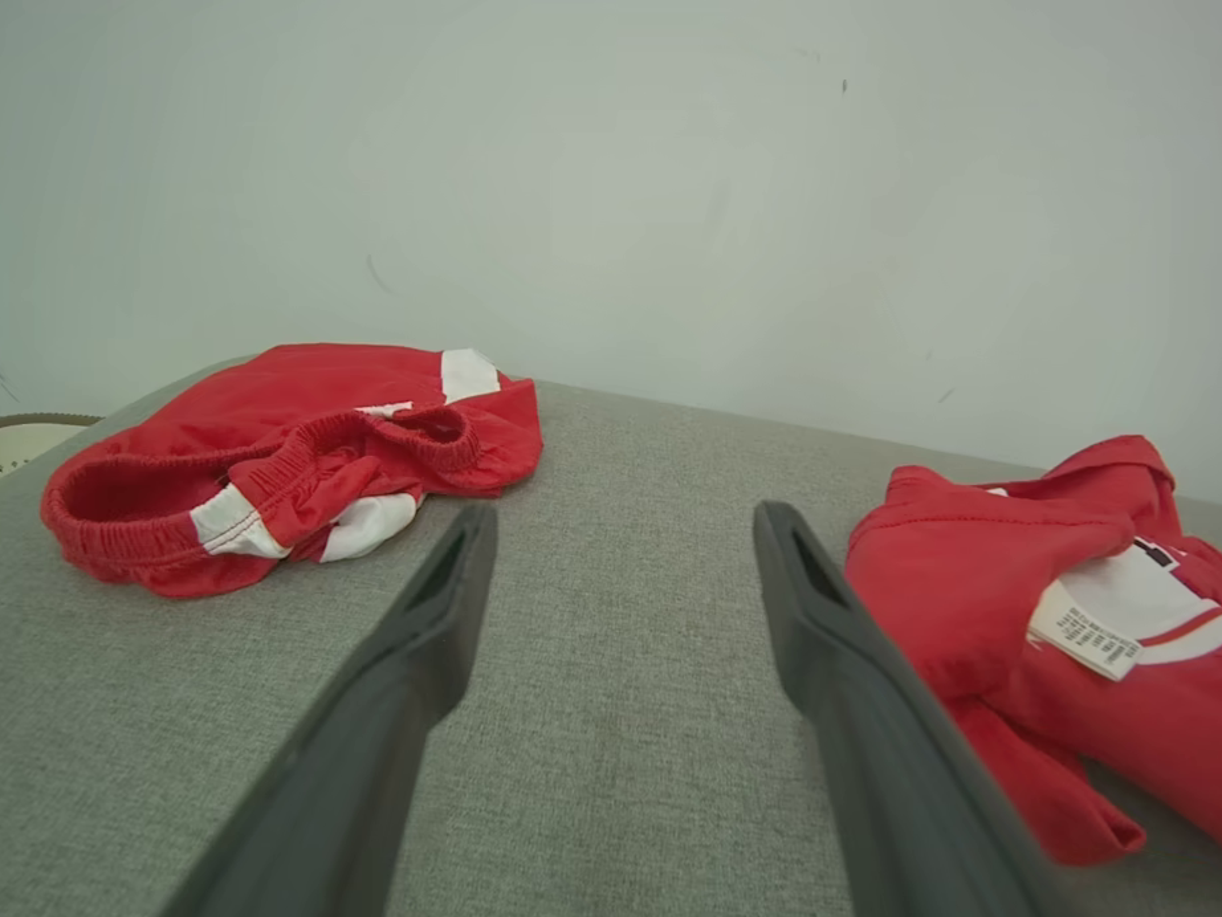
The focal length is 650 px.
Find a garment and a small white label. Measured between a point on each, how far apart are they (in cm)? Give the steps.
Garment: at (282, 465), depth ≈ 24.4 cm
Small white label: at (1060, 620), depth ≈ 18.6 cm
Difference in the image plane ≈ 26.0 cm
Depth difference = 24.4 - 18.6 = 5.8 cm
Distance = √(difference in the image plane² + depth difference²) = √(26.0² + 5.8²) = 26.6 cm
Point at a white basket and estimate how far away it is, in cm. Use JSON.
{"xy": [0, 441], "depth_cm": 65.3}
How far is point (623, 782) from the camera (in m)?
0.20
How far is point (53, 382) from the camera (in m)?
0.68
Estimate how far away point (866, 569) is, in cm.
23.8
